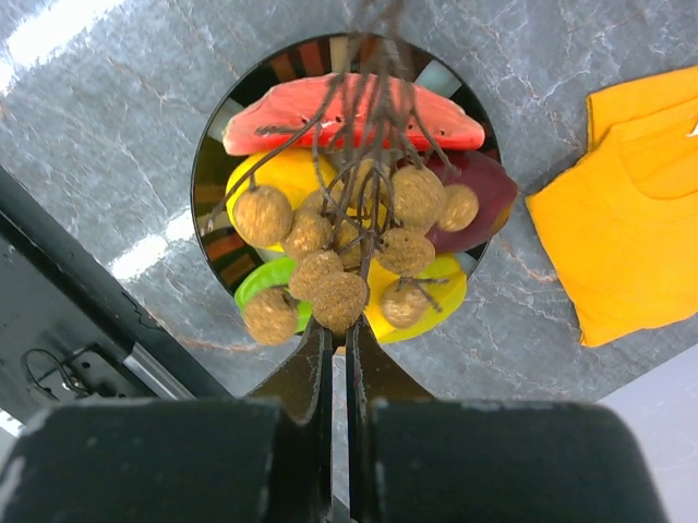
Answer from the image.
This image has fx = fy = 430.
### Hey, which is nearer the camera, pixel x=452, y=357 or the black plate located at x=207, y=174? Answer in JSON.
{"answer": "black plate located at x=207, y=174"}

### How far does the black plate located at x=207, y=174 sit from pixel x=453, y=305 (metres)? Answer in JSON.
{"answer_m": 0.193}

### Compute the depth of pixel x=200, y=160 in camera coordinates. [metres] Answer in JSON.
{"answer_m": 0.275}

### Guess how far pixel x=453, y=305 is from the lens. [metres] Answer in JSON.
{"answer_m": 0.310}

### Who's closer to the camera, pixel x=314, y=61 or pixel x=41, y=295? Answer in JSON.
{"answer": "pixel x=314, y=61"}

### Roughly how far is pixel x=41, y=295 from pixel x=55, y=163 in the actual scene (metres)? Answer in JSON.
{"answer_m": 0.103}

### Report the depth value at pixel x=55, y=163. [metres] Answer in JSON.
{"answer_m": 0.289}

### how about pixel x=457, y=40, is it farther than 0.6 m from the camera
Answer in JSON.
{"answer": false}

